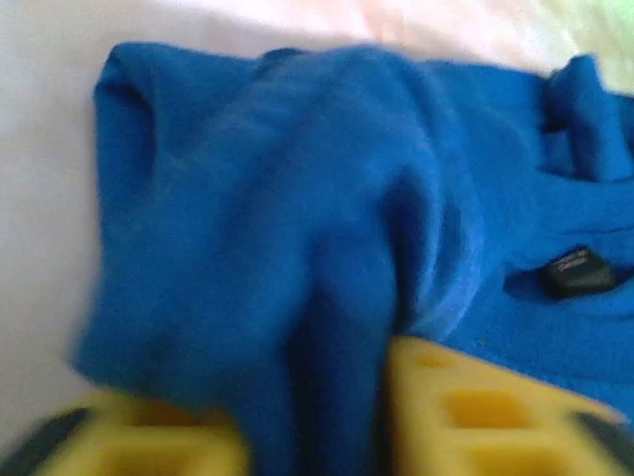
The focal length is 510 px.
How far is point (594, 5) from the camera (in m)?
0.321
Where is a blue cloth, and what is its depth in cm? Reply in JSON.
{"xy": [306, 207], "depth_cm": 8.3}
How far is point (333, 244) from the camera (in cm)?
8.3
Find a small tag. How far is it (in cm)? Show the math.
Position in the image: (580, 273)
Edge pixels: (567, 254), (585, 294)
Size in pixels = sqrt((585 - 567)^2 + (294 - 254)^2) = 44 px
Physical size ≈ 1.3 cm
Distance = focal length * physical size / size in pixels = 510 * 1.3 / 44 = 15.1 cm
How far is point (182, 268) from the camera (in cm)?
7.6
